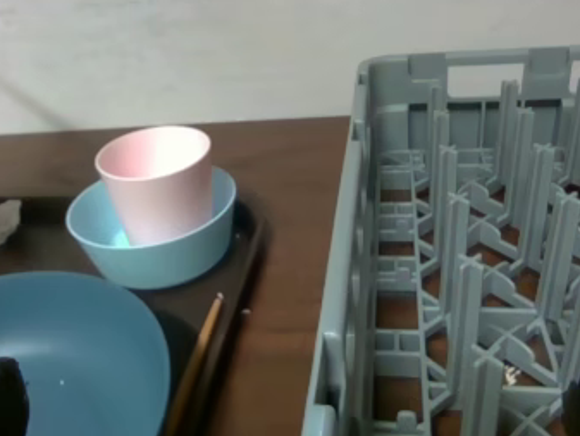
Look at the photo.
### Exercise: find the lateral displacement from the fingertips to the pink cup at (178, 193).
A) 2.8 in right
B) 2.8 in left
B

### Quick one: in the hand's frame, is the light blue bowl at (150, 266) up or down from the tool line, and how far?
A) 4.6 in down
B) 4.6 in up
A

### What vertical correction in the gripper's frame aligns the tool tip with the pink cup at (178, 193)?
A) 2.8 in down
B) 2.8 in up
A

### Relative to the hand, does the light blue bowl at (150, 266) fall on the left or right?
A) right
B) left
B

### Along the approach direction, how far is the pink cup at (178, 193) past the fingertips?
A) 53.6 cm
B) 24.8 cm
B

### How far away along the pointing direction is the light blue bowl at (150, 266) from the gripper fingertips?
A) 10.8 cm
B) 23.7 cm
B

